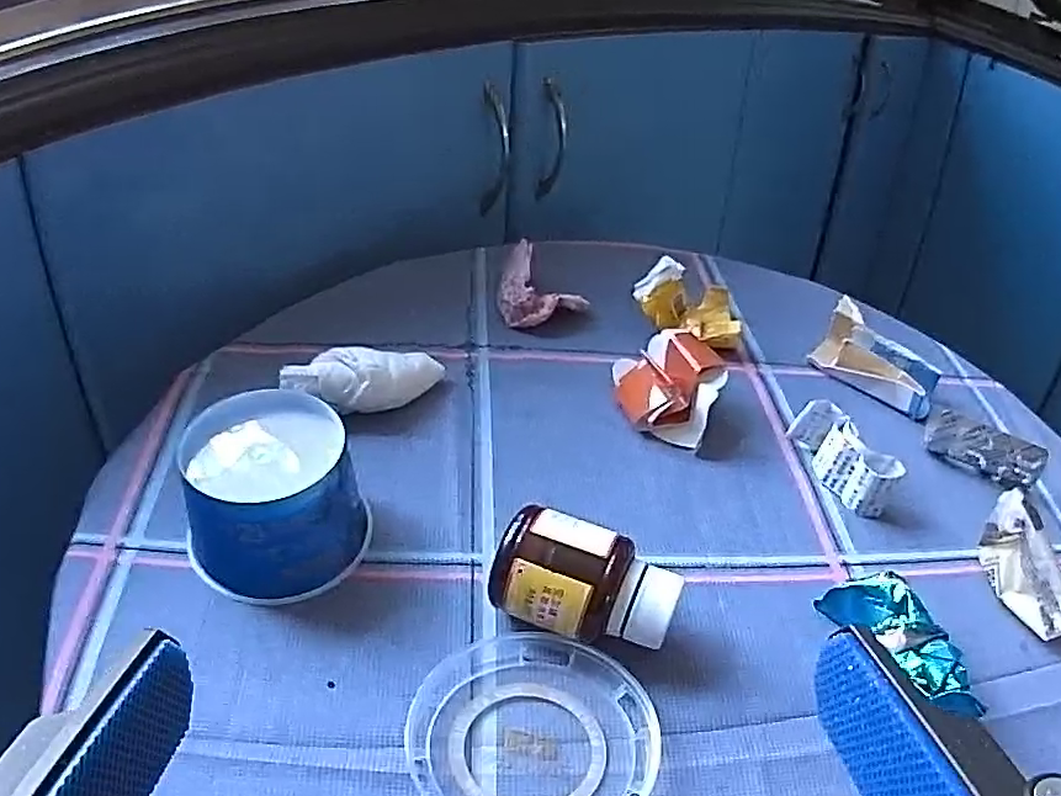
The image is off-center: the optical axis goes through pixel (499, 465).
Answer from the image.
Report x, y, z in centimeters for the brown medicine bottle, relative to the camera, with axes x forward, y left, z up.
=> 27.1, -2.4, -5.2
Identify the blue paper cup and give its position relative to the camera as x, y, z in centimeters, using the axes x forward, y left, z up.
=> 28.1, 8.4, -3.4
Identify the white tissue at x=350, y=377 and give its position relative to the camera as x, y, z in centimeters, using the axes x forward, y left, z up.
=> 37.7, 7.6, 2.7
